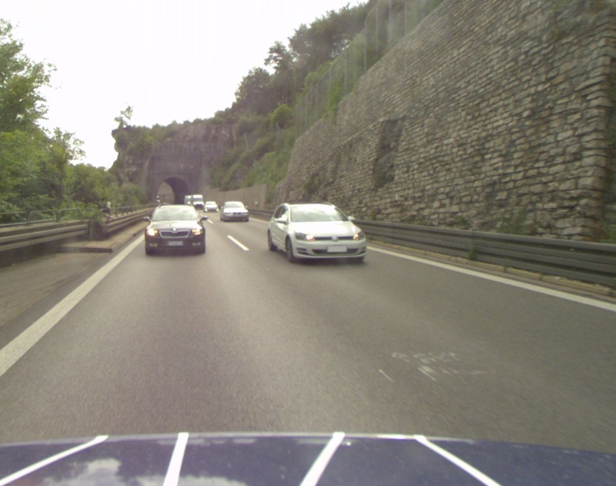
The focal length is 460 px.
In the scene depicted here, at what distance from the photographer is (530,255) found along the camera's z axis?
32.8 ft

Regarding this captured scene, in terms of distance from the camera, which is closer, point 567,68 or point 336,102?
point 567,68

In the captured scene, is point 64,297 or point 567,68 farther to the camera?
point 567,68

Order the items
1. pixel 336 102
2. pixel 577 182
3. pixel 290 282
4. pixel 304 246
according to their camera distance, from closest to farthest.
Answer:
pixel 290 282, pixel 577 182, pixel 304 246, pixel 336 102

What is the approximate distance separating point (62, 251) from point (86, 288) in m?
5.40

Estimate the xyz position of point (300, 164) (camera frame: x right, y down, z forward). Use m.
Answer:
(-0.90, -5.72, 34.15)

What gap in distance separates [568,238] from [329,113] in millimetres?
21347

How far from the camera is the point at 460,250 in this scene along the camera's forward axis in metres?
12.1

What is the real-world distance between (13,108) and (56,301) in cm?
1106

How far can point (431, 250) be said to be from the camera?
528 inches

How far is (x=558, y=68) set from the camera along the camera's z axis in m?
11.0

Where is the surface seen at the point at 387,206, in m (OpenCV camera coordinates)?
(2.46, -1.34, 17.44)

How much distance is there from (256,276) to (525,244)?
509cm

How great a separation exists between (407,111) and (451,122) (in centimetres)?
326

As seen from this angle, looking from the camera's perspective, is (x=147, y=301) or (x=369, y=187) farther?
(x=369, y=187)

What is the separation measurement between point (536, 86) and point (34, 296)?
11.4 meters

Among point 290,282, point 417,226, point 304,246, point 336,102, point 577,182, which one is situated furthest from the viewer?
point 336,102

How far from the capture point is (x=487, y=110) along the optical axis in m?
13.0

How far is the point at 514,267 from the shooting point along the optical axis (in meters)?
10.5

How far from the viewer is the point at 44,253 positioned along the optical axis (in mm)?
11725

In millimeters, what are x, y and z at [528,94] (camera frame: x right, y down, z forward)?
(4625, -3380, 11729)

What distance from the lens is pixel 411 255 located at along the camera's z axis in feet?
46.2

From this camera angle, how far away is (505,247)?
422 inches
